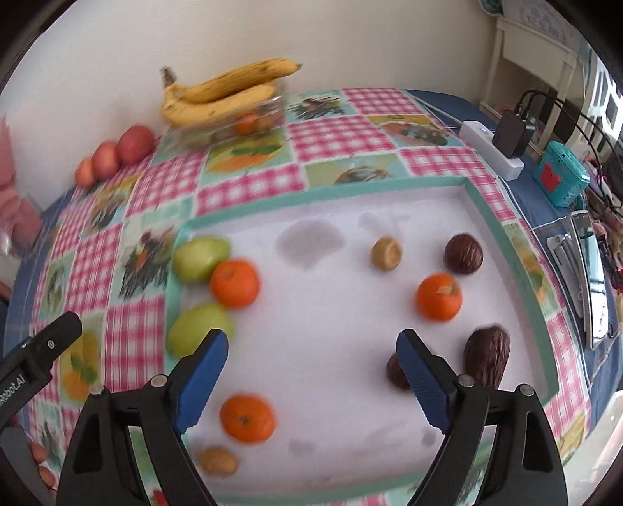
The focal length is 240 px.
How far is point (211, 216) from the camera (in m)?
0.20
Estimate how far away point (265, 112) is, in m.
0.26
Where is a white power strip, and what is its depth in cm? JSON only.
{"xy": [474, 132], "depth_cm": 25.5}
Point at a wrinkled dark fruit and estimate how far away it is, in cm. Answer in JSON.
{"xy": [396, 376], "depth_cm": 13.2}
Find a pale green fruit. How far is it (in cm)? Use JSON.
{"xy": [193, 324], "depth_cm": 14.2}
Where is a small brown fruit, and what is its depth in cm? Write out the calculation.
Position in the image: (386, 255)
Endpoints: (386, 236), (386, 271)
Span in pixels = 271 - 236 = 35 px
Actual span ≈ 2.6 cm
Depth = focal length · actual span / span in pixels = 240 · 2.6 / 35 = 17.8 cm
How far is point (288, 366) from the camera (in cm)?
15.9
